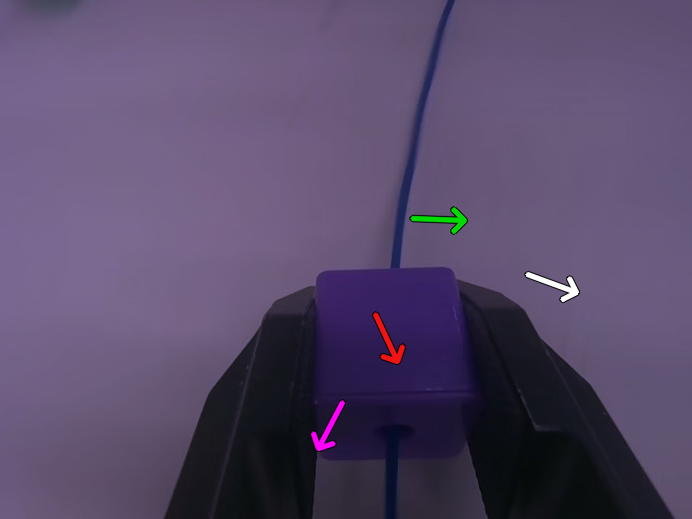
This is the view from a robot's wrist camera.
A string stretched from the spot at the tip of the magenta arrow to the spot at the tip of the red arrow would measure 28 mm.
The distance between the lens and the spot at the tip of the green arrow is 117 mm.
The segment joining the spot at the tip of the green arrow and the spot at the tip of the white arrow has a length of 34 mm.
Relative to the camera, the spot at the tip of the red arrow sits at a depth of 74 mm.
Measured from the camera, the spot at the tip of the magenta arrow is 86 mm away.
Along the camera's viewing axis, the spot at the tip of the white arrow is 106 mm out.
